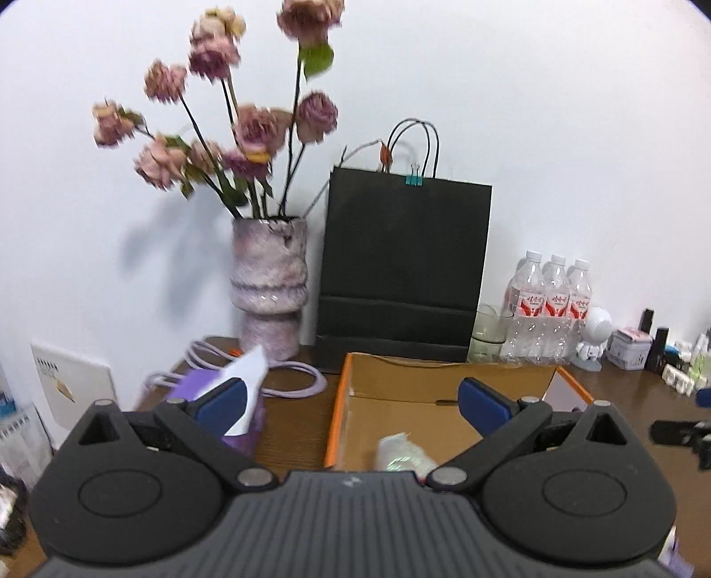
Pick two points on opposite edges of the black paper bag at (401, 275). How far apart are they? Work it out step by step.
True size ≈ 24.7 cm
Edges: (322, 267), (480, 283)
Size in pixels = √((480 − 322)² + (283 − 267)²) = 159 px
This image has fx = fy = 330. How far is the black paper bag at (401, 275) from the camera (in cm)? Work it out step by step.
Depth = focal length × true size ÷ size in pixels = 330 × 24.7 ÷ 159 = 51.3 cm
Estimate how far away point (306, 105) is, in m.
0.374
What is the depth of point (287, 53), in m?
0.502
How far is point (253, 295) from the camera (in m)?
0.501
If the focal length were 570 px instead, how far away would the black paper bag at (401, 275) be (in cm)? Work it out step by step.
Depth = focal length × true size ÷ size in pixels = 570 × 24.7 ÷ 159 = 88.5 cm
